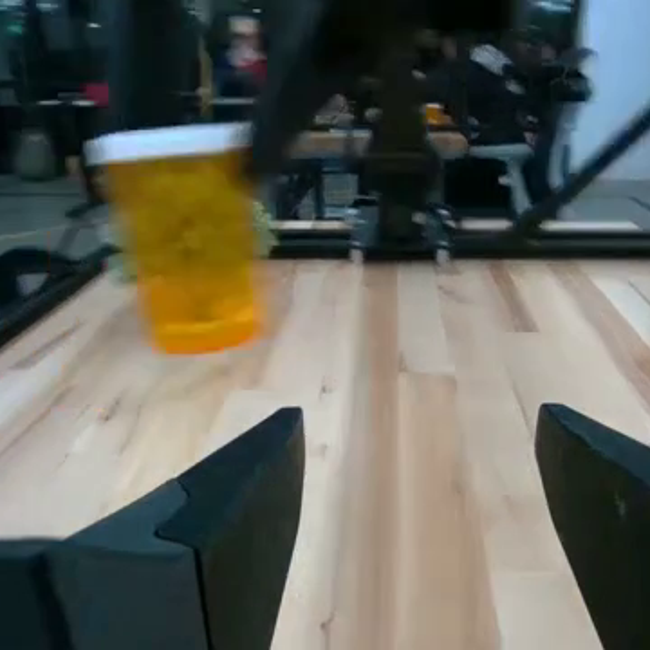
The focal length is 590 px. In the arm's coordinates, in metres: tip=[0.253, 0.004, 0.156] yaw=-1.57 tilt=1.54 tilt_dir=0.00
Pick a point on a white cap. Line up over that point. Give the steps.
White cap: pixel (206, 138)
Spot straight below the gripper: below the image
Gap right in the image ≈ -0.058 m
Gap up in the image ≈ 0.079 m
Image right, in the arm's axes = (cos(yaw), sin(yaw)) = (cos(-1.57), sin(-1.57)) = (0.001, -1.000)
Image up, in the arm's axes = (-sin(yaw), cos(yaw)) = (1.000, 0.001)
Move = gap right · image right + gap up · image up = -0.058 · (0.001, -1.000) + 0.079 · (1.000, 0.001) = (0.079, 0.058) m
New position = tip + move = (0.253, 0.004) + (0.079, 0.058) = (0.332, 0.062) m
Distance to move = √(0.079² + 0.058²) = 0.098 m
Lined up to begin with (within 0.02 m)? 0.098 ≥ 0.02, so no
